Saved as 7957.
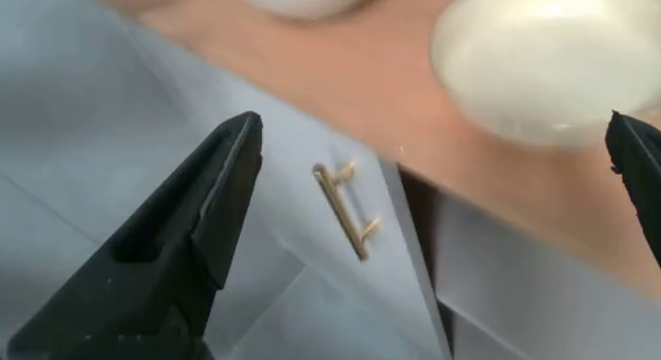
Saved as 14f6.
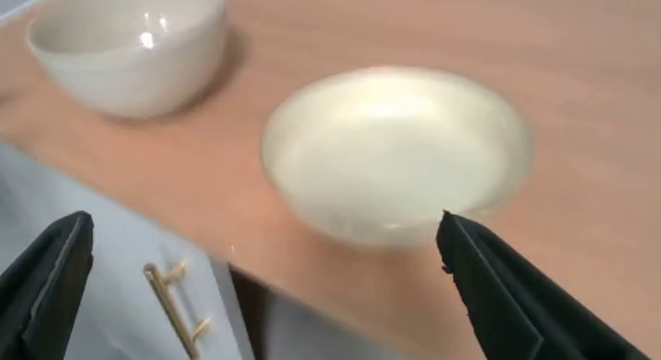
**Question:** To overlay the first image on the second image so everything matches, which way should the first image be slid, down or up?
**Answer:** down

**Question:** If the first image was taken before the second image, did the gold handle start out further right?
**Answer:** yes

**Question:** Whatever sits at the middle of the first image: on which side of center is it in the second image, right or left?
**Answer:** left

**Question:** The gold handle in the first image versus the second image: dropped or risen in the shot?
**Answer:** risen

